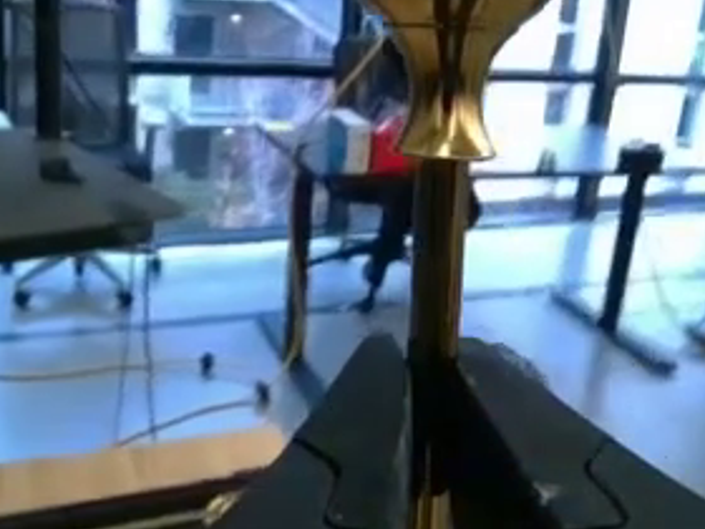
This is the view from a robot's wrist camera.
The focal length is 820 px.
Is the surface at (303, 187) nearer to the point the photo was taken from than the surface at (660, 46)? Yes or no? Yes
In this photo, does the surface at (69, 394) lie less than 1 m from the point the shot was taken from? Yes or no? No
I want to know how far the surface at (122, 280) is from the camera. 3.49 m.
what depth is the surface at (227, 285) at Close to 3.57 m.
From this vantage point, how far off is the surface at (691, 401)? 2.95 m.
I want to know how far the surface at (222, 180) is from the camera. About 3.93 m from the camera.
